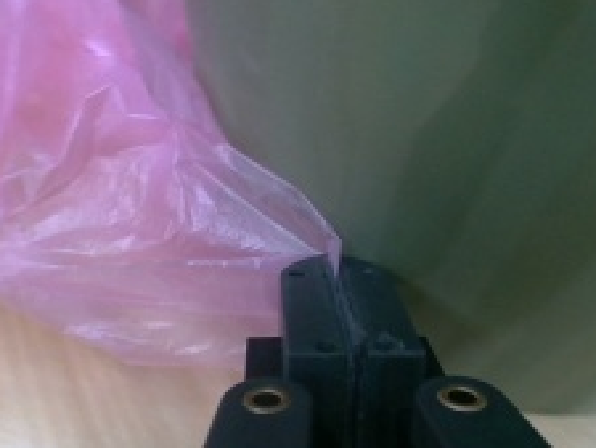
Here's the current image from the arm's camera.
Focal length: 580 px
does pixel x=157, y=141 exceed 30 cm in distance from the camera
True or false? False.
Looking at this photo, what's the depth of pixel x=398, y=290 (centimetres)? About 9.4 cm from the camera.
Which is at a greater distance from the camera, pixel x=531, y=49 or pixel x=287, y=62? Pixel x=287, y=62, I'd say.
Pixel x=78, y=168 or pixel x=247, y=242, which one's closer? Pixel x=247, y=242 sits closer.
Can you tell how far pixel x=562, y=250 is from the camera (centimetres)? Looks like 8.8 cm.
